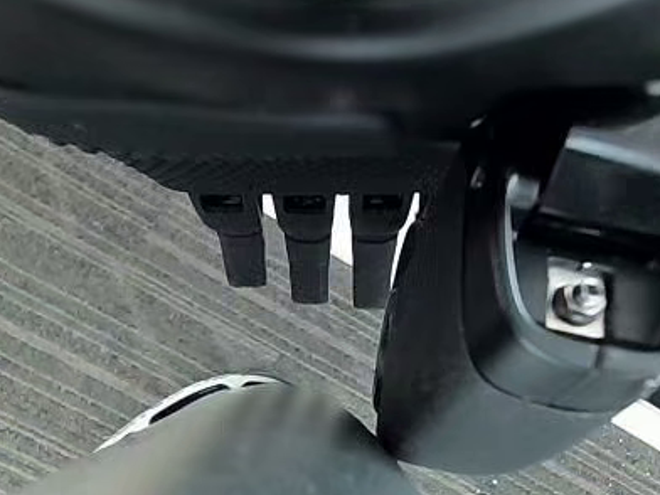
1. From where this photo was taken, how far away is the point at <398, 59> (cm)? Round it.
Around 5 cm.
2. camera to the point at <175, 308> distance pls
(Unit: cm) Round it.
Around 60 cm.
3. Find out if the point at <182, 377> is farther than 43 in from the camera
No.
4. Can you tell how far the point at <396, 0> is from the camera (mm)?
Around 46 mm.
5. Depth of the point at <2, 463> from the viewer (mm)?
Around 499 mm.
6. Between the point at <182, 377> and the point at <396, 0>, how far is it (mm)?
Around 591 mm.
